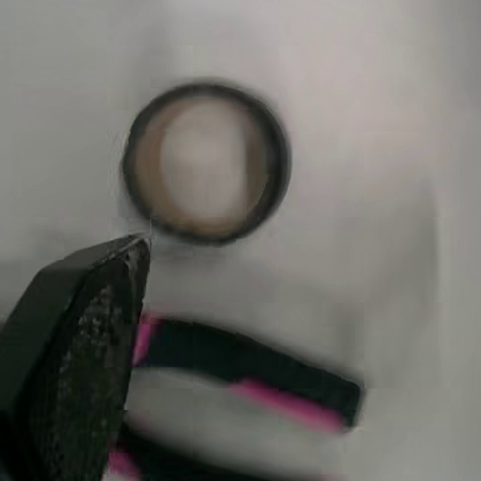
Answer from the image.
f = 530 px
Grasp planning: width of the tape roll seen at (265, 142)? Use cm. Reply in plain English. -> 4.2cm wide.
